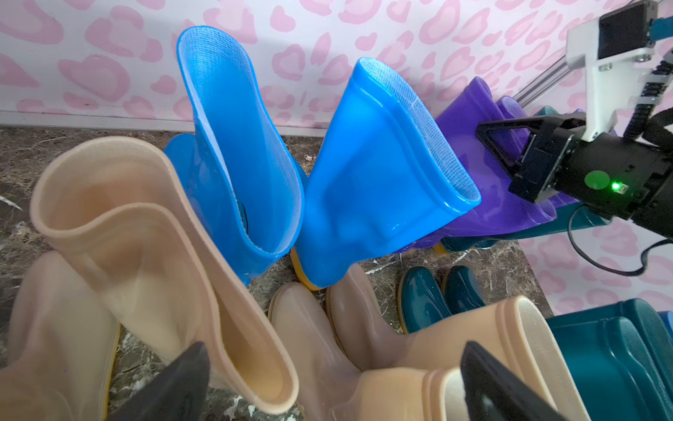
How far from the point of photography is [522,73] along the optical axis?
2.084ft

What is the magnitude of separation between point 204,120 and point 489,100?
299 mm

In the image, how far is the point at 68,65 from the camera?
32.9 centimetres

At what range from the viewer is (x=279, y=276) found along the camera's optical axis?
1.335 feet

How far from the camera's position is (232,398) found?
1.062 feet

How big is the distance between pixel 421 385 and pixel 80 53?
1.656 ft

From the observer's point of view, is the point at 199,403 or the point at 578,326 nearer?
the point at 199,403

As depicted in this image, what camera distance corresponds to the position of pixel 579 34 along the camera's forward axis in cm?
21.7

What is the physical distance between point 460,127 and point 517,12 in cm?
33.0

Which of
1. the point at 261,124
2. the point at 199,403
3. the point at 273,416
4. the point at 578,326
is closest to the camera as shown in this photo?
the point at 199,403

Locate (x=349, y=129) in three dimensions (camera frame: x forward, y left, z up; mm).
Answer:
(257, -13, 76)

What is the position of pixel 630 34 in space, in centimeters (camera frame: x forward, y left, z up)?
(19.7, -22.2, 12.5)

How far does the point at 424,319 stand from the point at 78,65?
61.2 centimetres

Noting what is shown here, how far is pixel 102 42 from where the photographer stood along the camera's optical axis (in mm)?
319

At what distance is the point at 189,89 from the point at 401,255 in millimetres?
459

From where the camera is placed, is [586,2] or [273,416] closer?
[273,416]

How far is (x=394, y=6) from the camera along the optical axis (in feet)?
1.294

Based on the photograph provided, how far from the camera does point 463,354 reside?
9.6 centimetres

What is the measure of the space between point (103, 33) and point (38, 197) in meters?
0.325

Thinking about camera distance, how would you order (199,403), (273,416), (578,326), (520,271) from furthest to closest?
(520,271)
(273,416)
(578,326)
(199,403)

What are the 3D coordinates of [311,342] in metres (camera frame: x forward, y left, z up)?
(0.334, 0.033, -0.159)

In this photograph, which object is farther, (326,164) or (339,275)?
(339,275)

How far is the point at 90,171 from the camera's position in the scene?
0.424 ft
